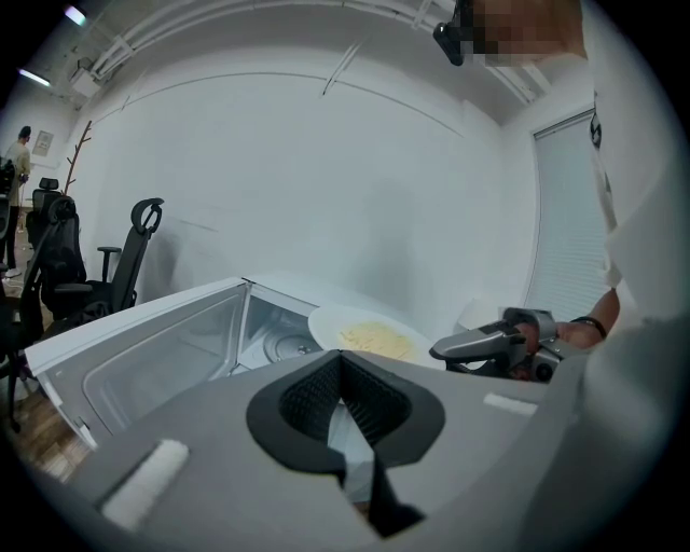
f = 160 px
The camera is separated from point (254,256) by 29.1 inches.
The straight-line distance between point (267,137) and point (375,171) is 23.6 inches.
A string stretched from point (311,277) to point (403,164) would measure 29.9 inches.
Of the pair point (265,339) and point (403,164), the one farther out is point (403,164).
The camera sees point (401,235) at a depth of 30.6 inches.
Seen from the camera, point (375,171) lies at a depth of 28.7 inches.
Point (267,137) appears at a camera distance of 25.8 inches.
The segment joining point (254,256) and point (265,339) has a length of 17.7 inches.
